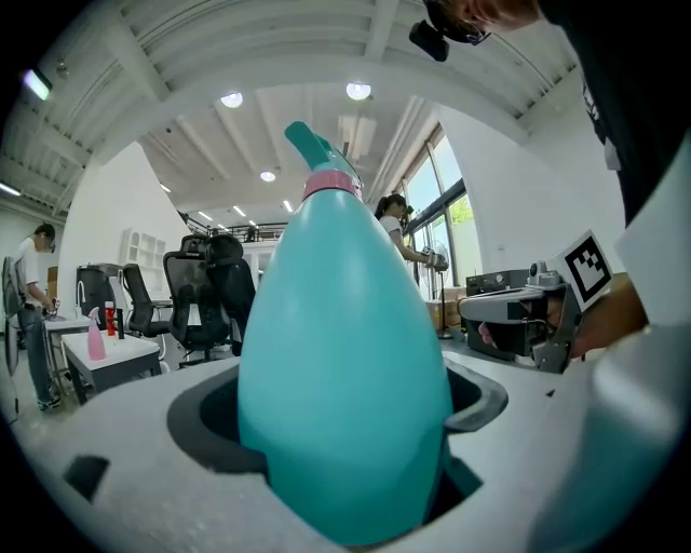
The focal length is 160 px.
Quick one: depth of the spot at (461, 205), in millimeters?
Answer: 2825 mm
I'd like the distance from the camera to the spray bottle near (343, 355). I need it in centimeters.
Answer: 4.9 cm
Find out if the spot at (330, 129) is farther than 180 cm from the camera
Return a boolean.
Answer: true
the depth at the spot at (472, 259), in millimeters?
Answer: 2724 mm
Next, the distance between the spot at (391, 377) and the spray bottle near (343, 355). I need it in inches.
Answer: 0.7 in
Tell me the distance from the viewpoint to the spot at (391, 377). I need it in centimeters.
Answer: 4.8 cm
